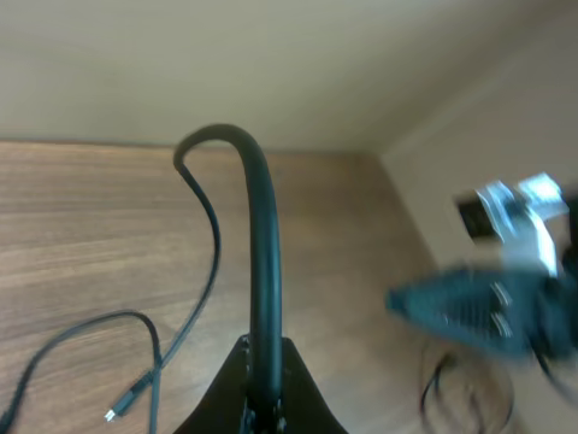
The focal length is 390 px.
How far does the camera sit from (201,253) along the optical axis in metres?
0.53

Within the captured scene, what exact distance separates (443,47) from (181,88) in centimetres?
42.4

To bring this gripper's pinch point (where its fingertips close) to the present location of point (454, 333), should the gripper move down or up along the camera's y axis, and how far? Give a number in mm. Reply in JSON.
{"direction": "down", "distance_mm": 48}

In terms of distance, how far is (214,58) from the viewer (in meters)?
0.47

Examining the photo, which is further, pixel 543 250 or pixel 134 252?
pixel 134 252

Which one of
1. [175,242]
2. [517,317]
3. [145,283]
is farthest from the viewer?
[175,242]

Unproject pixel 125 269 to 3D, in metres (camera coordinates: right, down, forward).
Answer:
(-0.193, 0.062, 0.452)

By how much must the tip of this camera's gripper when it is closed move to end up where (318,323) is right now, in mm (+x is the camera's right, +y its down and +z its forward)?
(50, 127, 497)

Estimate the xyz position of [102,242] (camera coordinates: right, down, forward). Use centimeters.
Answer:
(-22.1, 3.1, 45.1)

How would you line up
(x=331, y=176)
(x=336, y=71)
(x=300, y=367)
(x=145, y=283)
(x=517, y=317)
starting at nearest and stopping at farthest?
1. (x=300, y=367)
2. (x=517, y=317)
3. (x=145, y=283)
4. (x=336, y=71)
5. (x=331, y=176)

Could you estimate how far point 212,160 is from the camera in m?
0.62

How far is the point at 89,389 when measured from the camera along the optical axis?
1.215ft

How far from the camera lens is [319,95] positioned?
0.63 m

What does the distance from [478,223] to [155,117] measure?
0.41 metres

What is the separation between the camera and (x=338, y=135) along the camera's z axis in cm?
78.4

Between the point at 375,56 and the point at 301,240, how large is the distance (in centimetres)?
30.8

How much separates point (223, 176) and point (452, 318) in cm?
42.7

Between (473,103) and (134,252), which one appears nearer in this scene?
(134,252)

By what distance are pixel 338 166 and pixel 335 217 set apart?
0.14 m

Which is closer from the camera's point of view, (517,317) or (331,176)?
(517,317)

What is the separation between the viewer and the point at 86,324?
15.63 inches

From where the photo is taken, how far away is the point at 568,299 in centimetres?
26.5

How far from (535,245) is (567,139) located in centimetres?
53.2

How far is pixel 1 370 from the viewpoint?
0.34 meters

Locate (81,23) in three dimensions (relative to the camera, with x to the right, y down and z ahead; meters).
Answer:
(-0.197, -0.184, 0.358)

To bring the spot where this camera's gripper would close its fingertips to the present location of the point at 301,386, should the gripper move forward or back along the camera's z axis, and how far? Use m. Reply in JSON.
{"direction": "back", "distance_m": 0.027}

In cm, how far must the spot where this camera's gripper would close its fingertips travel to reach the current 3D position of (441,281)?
23.1
